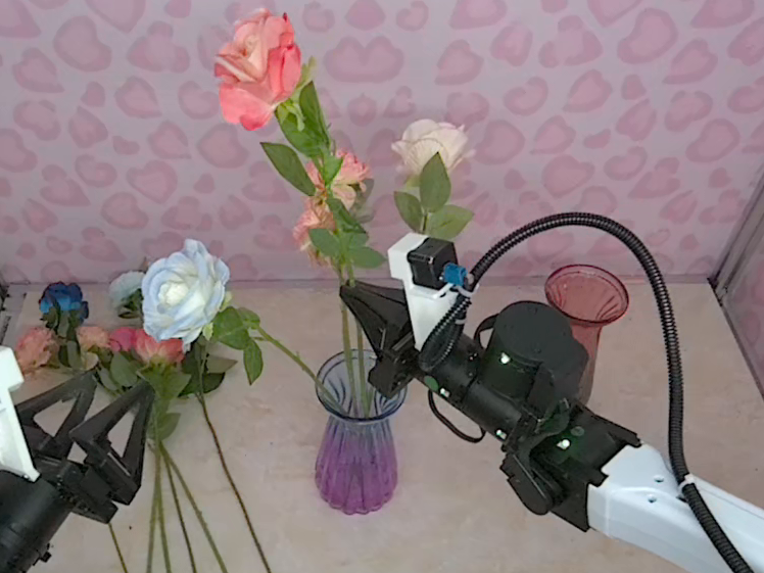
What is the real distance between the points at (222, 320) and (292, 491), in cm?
40.1
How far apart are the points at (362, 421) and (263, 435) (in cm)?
27.9
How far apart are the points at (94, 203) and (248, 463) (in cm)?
46.6
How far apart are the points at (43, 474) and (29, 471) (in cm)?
0.9
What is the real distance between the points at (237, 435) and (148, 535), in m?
0.18
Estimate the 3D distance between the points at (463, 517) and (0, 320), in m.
0.79
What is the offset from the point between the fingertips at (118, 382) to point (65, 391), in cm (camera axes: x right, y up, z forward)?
-4.2, -0.7, 0.0
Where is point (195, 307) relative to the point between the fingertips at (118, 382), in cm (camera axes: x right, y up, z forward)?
5.8, 5.9, 1.5
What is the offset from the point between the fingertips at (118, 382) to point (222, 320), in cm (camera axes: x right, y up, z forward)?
7.5, 5.1, 4.5
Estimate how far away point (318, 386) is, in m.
0.83
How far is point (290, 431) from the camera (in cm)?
106.0
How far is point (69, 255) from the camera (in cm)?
122.3
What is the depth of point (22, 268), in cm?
124.9
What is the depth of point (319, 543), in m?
0.95
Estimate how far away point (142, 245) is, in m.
1.19
